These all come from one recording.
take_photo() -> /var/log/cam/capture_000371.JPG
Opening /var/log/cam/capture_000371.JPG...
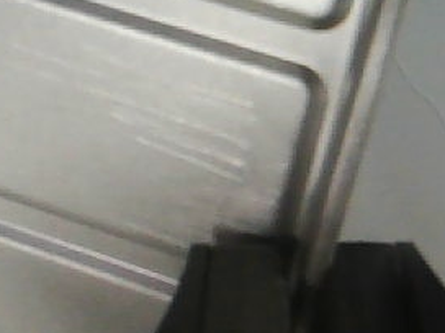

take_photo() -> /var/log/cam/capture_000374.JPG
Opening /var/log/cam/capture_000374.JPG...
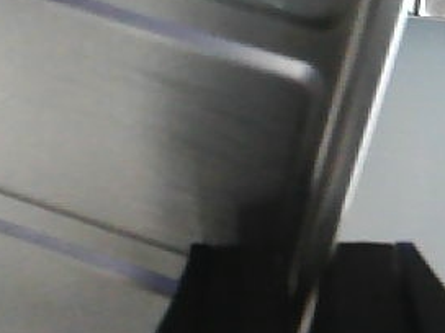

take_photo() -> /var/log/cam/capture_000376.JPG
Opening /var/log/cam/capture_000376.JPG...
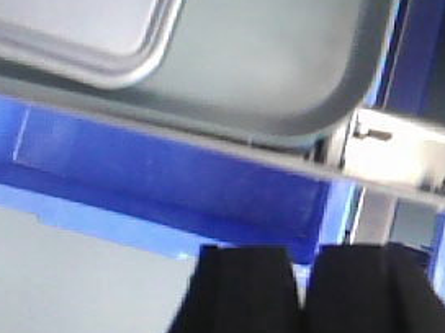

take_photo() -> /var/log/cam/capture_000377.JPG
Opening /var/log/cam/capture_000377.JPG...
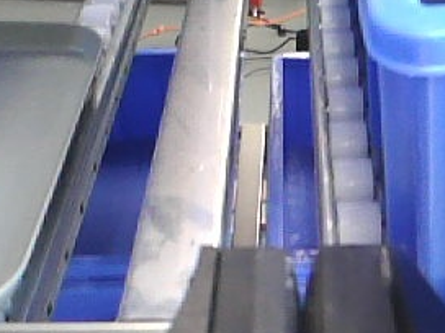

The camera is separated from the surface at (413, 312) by 10 centimetres.
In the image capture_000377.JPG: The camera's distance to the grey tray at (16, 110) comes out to 48 centimetres.
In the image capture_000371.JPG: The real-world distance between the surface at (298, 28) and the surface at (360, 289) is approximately 4 centimetres.
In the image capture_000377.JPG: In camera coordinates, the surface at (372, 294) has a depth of 10 centimetres.
